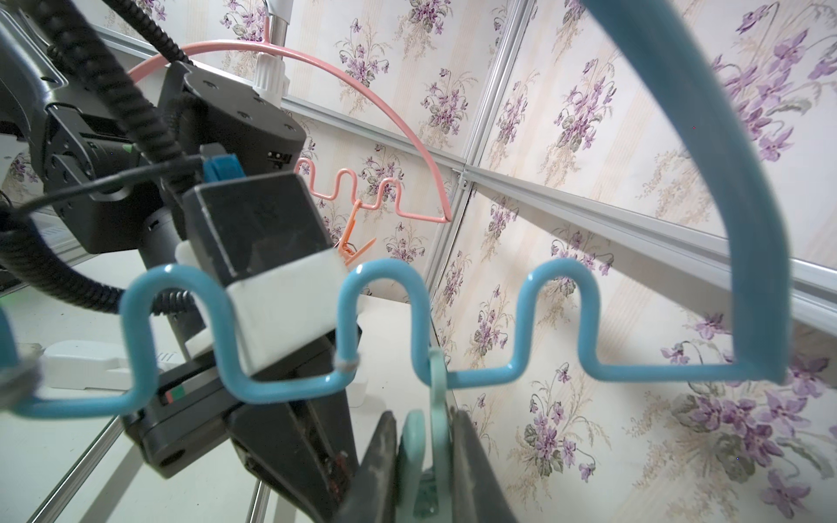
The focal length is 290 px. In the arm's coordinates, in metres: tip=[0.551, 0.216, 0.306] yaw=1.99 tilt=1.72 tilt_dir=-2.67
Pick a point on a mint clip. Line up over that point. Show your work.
Mint clip: pixel (437, 397)
Going straight down, the gripper lands at: (423, 427)
Offset right in the picture: about -0.004 m
Offset up in the picture: about -0.010 m (measured in the arm's xy plane; from this camera angle, the point appears above the landing spot)
Picture right, in the arm's axes = (cos(yaw), sin(yaw)) = (cos(1.99), sin(1.99)) = (-0.407, 0.913)
Picture up, in the arm's axes = (-sin(yaw), cos(yaw)) = (-0.913, -0.407)
Move = offset right * picture right + offset up * picture up = -0.004 * (-0.407, 0.913) + (-0.010) * (-0.913, -0.407) = (0.011, 0.000) m
Goal = tip + move = (0.551, 0.216) + (0.011, 0.000) = (0.562, 0.216) m
Distance to move = sqrt(0.011^2 + 0.000^2) = 0.011 m
Lined up before the move (within 0.02 m)? 0.011 < 0.02, so yes
